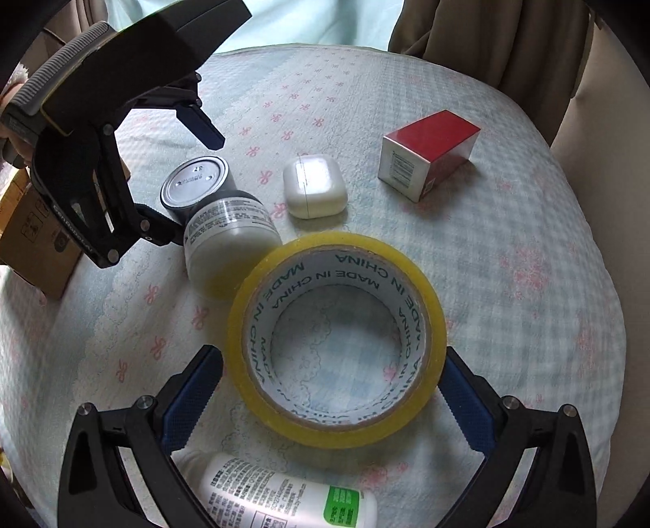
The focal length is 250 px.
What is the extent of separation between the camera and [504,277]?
148 millimetres

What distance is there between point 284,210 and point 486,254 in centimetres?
15.3

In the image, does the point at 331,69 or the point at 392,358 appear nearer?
the point at 392,358

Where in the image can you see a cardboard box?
(36,231)

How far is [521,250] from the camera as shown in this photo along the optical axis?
15.7 centimetres

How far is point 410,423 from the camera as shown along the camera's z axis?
4.38 inches

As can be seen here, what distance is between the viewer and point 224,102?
258 millimetres

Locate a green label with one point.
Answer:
(343, 507)

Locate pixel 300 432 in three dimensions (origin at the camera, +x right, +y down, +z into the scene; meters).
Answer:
(-0.010, 0.062, 0.085)

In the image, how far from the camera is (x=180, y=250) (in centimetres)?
16.3

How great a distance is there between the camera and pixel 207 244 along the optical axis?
107 millimetres

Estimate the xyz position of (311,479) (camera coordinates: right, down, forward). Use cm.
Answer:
(-0.7, 10.7, 10.0)

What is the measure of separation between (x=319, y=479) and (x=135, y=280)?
18.7 cm

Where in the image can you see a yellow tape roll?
[336, 337]

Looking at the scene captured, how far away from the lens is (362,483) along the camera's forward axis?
97 millimetres

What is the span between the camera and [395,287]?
0.118 m

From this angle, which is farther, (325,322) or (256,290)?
(325,322)

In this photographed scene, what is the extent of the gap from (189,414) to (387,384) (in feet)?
0.327

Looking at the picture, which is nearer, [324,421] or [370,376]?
[324,421]

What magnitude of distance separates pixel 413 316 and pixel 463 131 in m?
0.176
